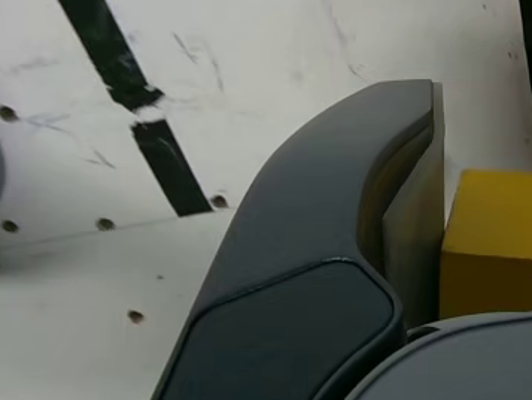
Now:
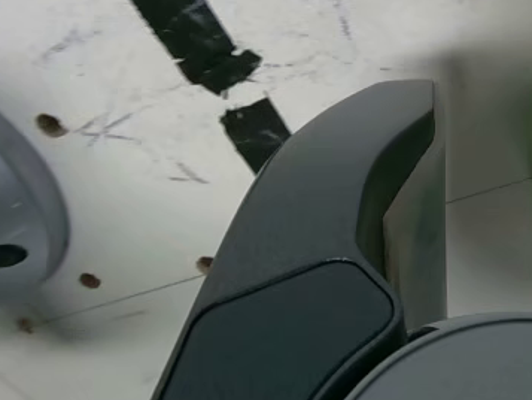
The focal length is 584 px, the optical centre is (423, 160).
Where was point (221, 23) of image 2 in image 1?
[141, 69]
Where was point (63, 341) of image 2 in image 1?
out of view
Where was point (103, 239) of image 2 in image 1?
[29, 197]
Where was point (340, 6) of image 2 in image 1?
[218, 72]
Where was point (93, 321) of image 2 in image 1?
[6, 258]
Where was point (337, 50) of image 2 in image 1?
[213, 96]
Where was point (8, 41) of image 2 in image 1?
out of view
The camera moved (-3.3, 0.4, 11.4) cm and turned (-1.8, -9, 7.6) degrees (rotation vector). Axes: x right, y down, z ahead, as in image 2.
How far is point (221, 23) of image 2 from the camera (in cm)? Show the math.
Same point in image 1: (141, 69)
Lens distortion: small
With the camera's turn undone = (141, 69) rotated by (1.8, 9, -7.6) degrees = (236, 86)
Parallax in y = 86 - 23 = 63 px
Pixels from centre = 86 - 160 = -74 px
Depth = (focal length * move down - pixels from centre * move ahead) / parallax = (584 * 0.4 - (-74) * 11.4) / 63 = (233.6 - (-843.6)) / 63 = 1077.2 / 63 = 17.1 cm
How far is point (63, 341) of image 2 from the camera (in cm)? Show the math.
Same point in image 1: out of view, so can't triangulate
Estimated depth ≈ 24.9 cm
